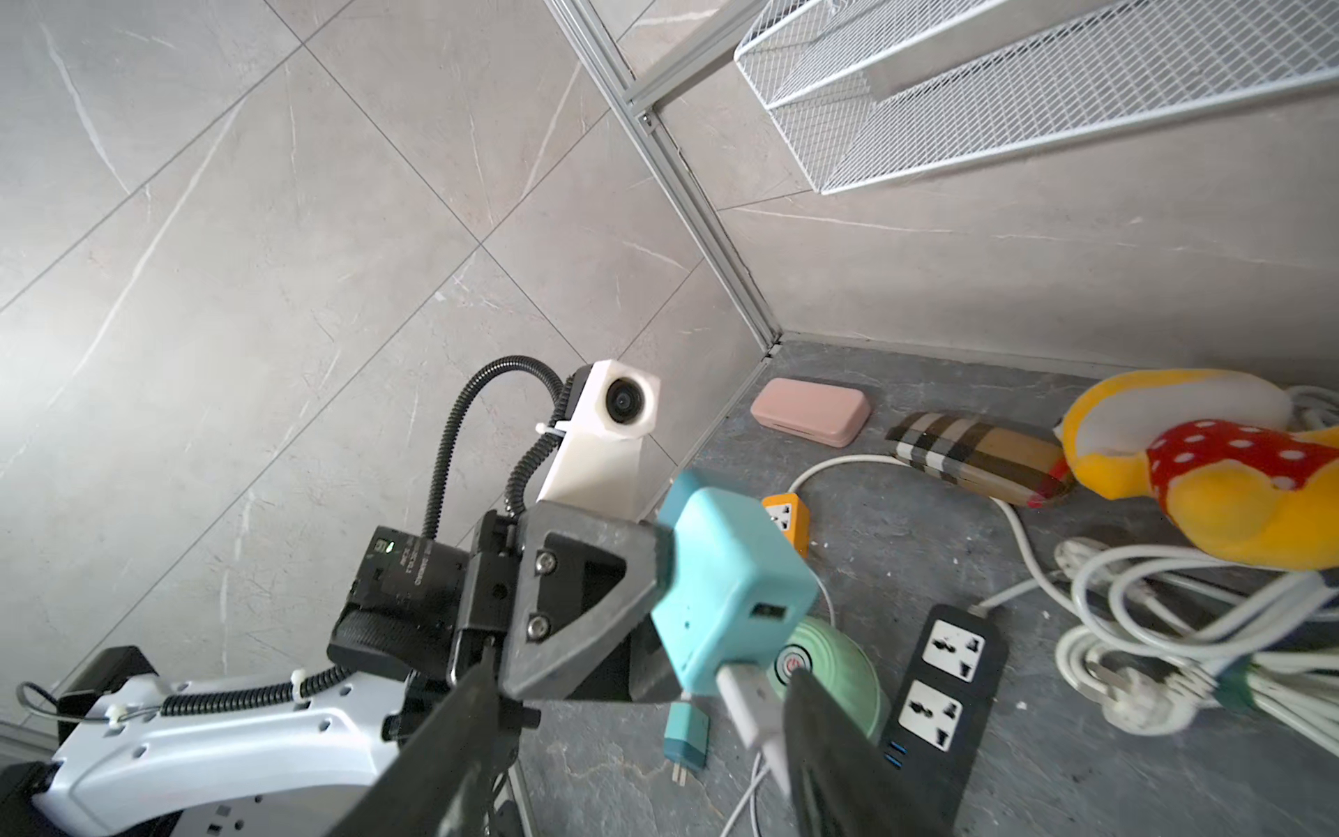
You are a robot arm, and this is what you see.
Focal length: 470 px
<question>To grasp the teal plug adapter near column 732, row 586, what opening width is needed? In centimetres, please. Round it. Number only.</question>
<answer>4</answer>
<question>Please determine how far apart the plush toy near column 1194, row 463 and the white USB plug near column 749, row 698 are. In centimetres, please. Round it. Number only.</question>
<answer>35</answer>
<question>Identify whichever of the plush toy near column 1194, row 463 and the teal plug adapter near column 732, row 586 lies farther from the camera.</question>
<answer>plush toy</answer>
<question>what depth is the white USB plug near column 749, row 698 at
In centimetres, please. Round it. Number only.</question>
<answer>11</answer>
